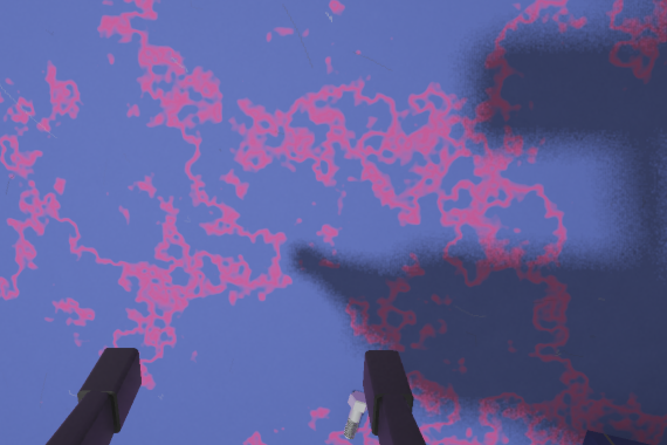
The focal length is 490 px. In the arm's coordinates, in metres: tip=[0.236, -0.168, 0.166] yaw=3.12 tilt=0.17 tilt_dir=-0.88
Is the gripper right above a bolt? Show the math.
Bolt: pixel (355, 413)
Going straight down, the gripper lands at: (299, 243)
Offset right in the image ≈ 0.030 m
Offset up in the image ≈ -0.083 m
Image right, in the arm's axes = (cos(yaw), sin(yaw)) = (cos(3.12), sin(3.12)) = (-1.000, 0.022)
Image up, in the arm's axes = (-sin(yaw), cos(yaw)) = (-0.022, -1.000)
Move = offset right × image right + offset up × image up = 0.030 × (-1.000, 0.022) + (-0.083) × (-0.022, -1.000) = (-0.028, 0.084) m
New position = tip + move = (0.236, -0.168) + (-0.028, 0.084) = (0.208, -0.084) m
Length of the move = √((-0.028)² + 0.084²) = 0.089 m
Lined up (within 0.02 m)? 0.089 ≥ 0.02, so no
